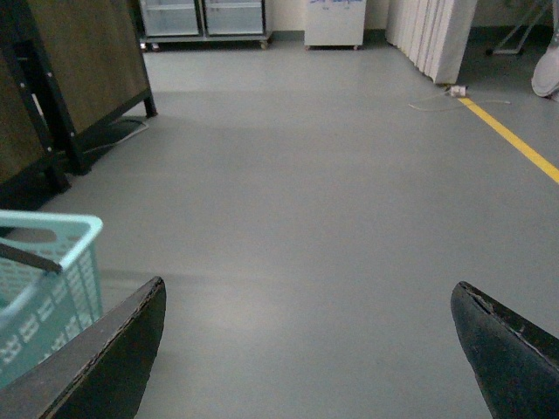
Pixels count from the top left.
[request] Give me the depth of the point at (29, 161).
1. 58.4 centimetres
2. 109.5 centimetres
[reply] 2
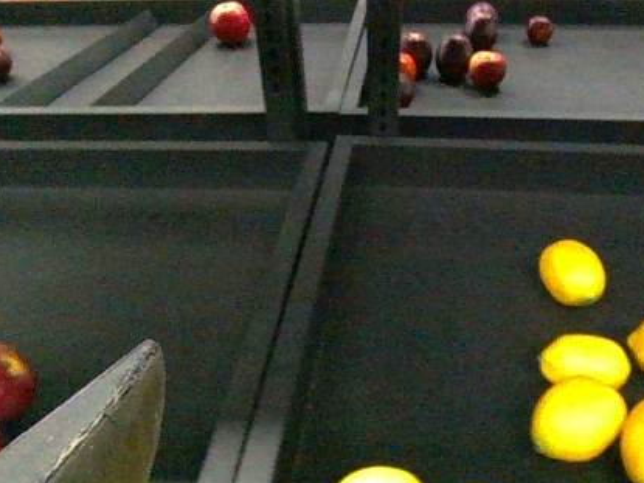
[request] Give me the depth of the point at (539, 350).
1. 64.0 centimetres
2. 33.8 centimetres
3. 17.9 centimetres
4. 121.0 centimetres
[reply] 1
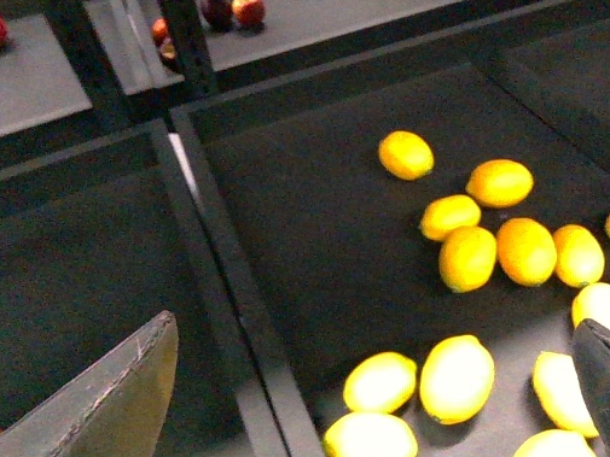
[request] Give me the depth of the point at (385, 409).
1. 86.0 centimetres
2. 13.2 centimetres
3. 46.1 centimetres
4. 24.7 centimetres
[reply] 3
